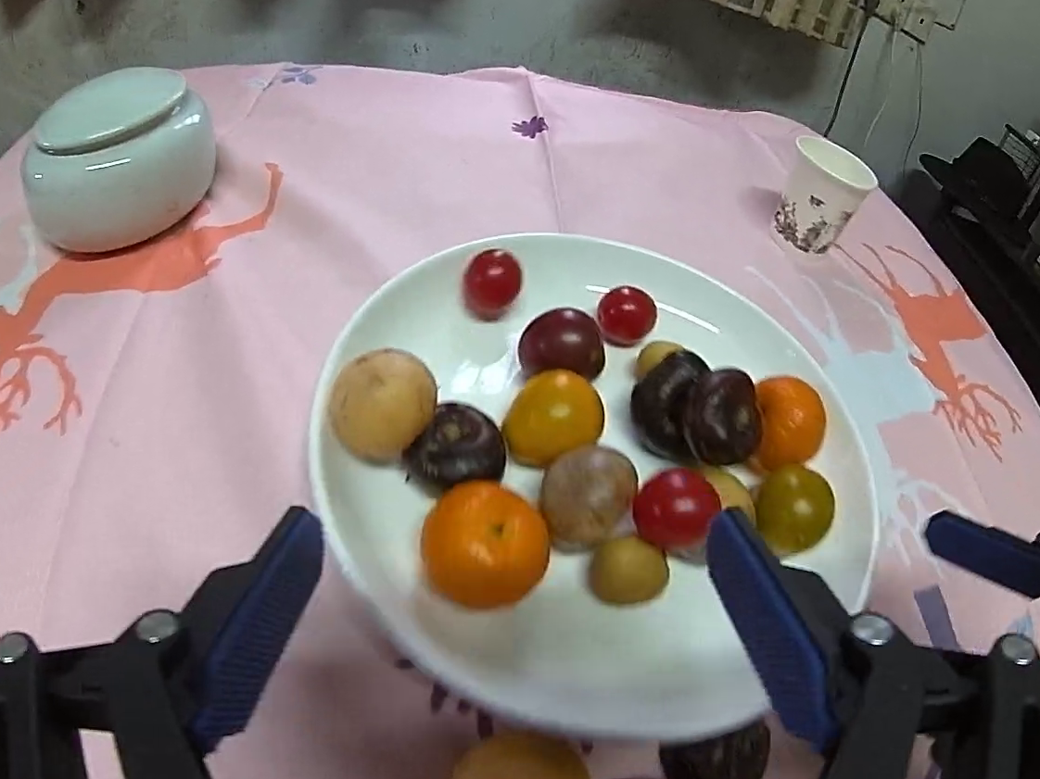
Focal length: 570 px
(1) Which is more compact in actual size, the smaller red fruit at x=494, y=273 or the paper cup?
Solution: smaller red fruit
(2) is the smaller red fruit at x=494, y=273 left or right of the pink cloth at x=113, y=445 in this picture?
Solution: right
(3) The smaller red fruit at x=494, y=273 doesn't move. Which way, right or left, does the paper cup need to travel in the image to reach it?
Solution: left
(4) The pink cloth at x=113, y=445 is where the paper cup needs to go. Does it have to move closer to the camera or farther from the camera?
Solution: closer
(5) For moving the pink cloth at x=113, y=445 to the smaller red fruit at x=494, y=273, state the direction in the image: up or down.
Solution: up
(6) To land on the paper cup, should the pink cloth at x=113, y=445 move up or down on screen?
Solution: up
